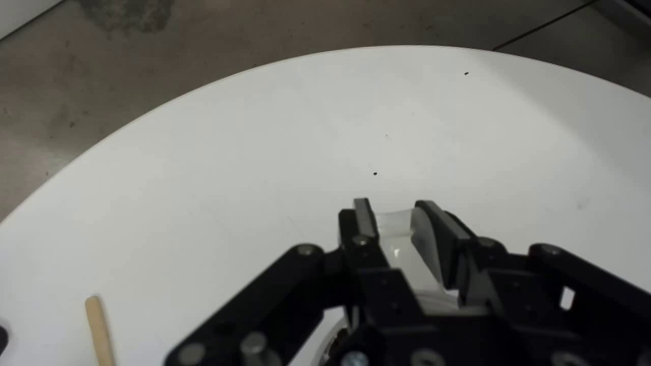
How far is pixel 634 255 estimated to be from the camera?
30.6 cm

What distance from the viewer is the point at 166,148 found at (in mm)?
342

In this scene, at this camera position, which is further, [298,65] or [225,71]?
[225,71]

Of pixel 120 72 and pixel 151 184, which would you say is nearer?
pixel 151 184

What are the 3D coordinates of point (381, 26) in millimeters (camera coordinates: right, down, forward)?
(178, -496, 1181)

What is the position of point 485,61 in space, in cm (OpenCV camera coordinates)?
(15.2, -11.5, 35.2)

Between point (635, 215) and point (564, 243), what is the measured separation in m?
0.07

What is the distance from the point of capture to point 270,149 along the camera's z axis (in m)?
0.34

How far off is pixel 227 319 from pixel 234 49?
121.1cm

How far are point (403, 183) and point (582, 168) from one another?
0.16m

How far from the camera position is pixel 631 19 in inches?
45.33

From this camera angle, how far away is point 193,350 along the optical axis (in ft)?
0.27

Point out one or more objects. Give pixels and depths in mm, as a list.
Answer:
- wooden spoon [99,330]: 302 mm

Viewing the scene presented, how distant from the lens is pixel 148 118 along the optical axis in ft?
1.15

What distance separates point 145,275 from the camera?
0.31 metres

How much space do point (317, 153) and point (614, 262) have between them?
0.26 meters

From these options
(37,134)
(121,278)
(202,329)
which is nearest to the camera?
(202,329)

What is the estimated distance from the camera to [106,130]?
113.1 centimetres
